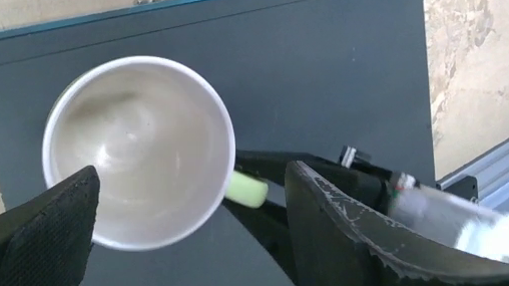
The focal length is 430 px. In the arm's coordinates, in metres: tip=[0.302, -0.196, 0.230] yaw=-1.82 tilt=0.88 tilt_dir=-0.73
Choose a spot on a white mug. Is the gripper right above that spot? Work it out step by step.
White mug: pixel (138, 123)
Where the gripper would land: (127, 136)
Error right in the image ~ 0.006 m
Error up in the image ~ 0.007 m
Image right, in the arm's axes = (cos(yaw), sin(yaw)) = (cos(-1.82), sin(-1.82)) = (-0.247, -0.969)
Image up, in the arm's axes = (-sin(yaw), cos(yaw)) = (0.969, -0.247)
Move = error right * image right + error up * image up = 0.006 * (-0.247, -0.969) + 0.007 * (0.969, -0.247) = (0.005, -0.008) m
Goal = tip + move = (0.302, -0.196) + (0.005, -0.008) = (0.307, -0.204) m
Length of the move = sqrt(0.005**2 + (-0.008)**2) = 0.009 m
Lined up (within 0.02 m)? 0.009 < 0.02, so yes
